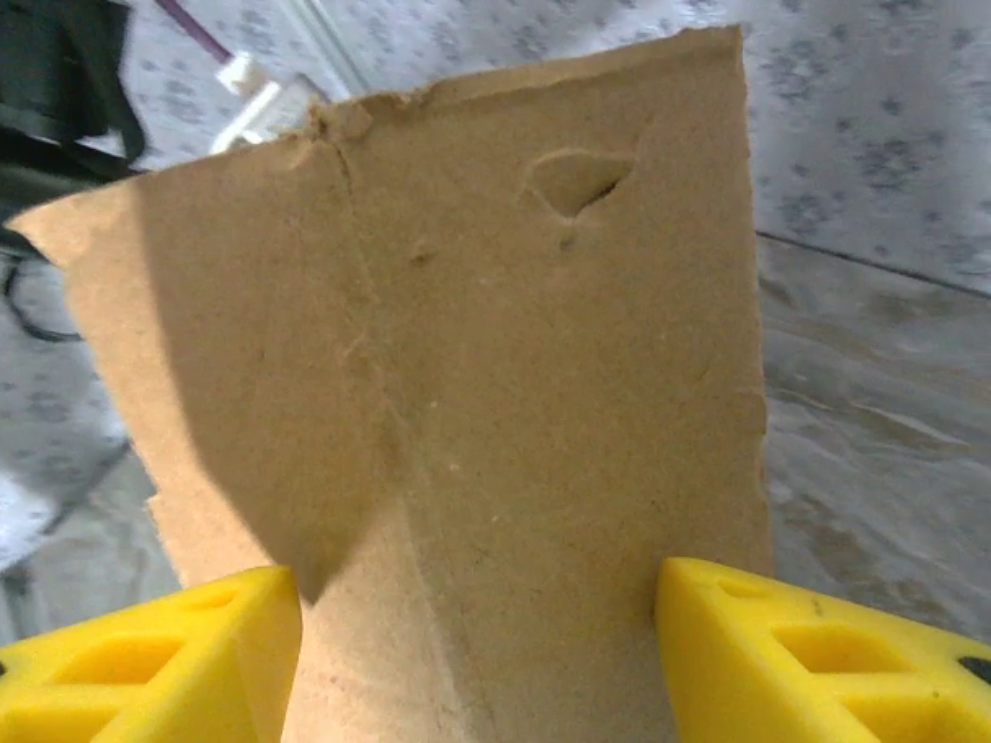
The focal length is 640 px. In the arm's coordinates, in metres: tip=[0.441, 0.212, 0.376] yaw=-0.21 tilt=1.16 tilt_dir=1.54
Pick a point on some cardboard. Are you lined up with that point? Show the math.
Cardboard: at (426, 343)
Going straight down, the gripper lands at: (478, 593)
Gap right in the picture ≈ 0.005 m (measured parallel to the ground, though from here the point appears left of the landing spot)
Gap up in the picture ≈ 0.025 m
Picture right, in the arm's axes = (cos(yaw), sin(yaw)) = (cos(-0.21), sin(-0.21)) = (0.978, -0.208)
Picture up, in the arm's axes = (-sin(yaw), cos(yaw)) = (0.208, 0.978)
Move = gap right × picture right + gap up × picture up = 0.005 × (0.978, -0.208) + 0.025 × (0.208, 0.978) = (0.010, 0.023) m
Target = tip + move = (0.441, 0.212) + (0.010, 0.023) = (0.451, 0.235) m
Distance to move = √(0.010² + 0.023²) = 0.025 m
Lined up (within 0.02 m)? 0.025 ≥ 0.02, so no
